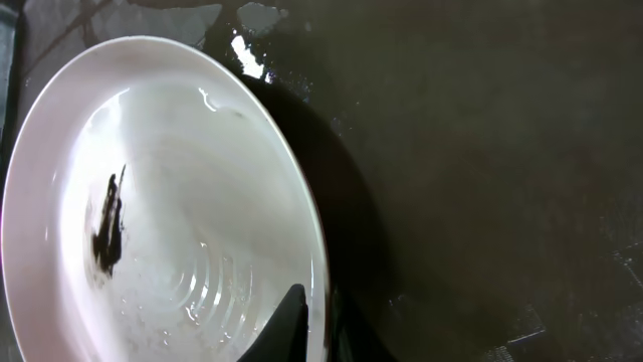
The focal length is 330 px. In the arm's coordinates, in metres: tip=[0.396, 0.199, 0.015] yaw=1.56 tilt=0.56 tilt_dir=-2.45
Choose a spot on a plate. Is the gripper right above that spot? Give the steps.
Plate: pixel (151, 201)
Going straight down, the gripper lands at: (332, 286)
Gap right in the image ≈ -0.085 m
Gap up in the image ≈ 0.024 m
Image right, in the arm's axes = (cos(yaw), sin(yaw)) = (cos(1.56), sin(1.56)) = (0.011, 1.000)
Image up, in the arm's axes = (-sin(yaw), cos(yaw)) = (-1.000, 0.011)
Move = gap right × image right + gap up × image up = -0.085 × (0.011, 1.000) + 0.024 × (-1.000, 0.011) = (-0.025, -0.085) m
Target = tip + move = (0.396, 0.199) + (-0.025, -0.085) = (0.371, 0.114) m
Length of the move = √((-0.025)² + (-0.085)²) = 0.089 m
Lined up (within 0.02 m)? 0.089 ≥ 0.02, so no
